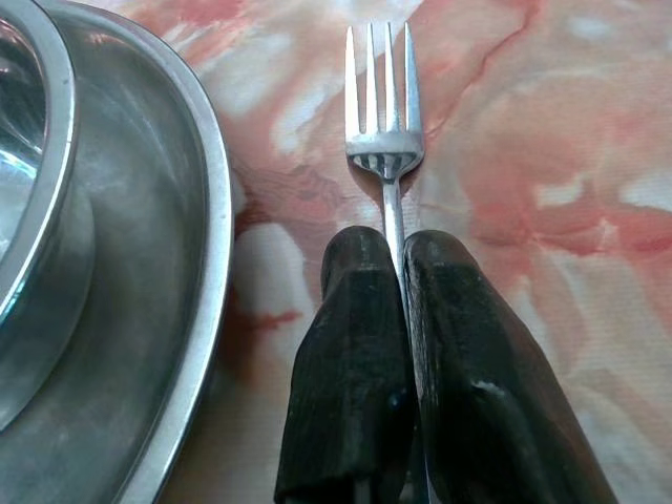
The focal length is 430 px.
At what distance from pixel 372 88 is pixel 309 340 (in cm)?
9.9

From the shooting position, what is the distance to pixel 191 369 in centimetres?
6.7

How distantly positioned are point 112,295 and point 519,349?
0.097 metres

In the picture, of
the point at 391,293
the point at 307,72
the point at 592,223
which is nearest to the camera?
the point at 391,293

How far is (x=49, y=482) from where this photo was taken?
0.088 meters

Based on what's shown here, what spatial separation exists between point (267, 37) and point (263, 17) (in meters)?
0.013

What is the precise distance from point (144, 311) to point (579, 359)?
104mm

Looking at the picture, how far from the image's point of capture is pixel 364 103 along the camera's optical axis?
136 millimetres

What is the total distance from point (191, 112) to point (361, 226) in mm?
49

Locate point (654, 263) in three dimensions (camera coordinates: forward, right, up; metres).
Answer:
(0.096, 0.075, -0.004)

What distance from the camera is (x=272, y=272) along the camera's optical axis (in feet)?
0.350

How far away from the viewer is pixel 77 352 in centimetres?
10.1

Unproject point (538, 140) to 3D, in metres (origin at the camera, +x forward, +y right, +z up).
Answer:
(0.116, 0.057, 0.029)

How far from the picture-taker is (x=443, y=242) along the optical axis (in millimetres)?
97

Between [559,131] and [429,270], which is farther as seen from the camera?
[559,131]

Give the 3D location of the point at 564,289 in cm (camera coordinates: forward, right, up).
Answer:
(9.7, 5.4, -1.0)

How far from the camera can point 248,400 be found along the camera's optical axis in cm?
9.1

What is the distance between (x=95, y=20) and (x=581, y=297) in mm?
147

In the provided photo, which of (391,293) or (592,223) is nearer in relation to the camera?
(391,293)

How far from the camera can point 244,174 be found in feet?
0.398

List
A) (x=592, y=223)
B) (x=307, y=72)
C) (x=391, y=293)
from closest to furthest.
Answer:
1. (x=391, y=293)
2. (x=592, y=223)
3. (x=307, y=72)

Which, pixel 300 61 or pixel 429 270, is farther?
pixel 300 61

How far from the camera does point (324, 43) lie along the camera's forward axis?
143mm
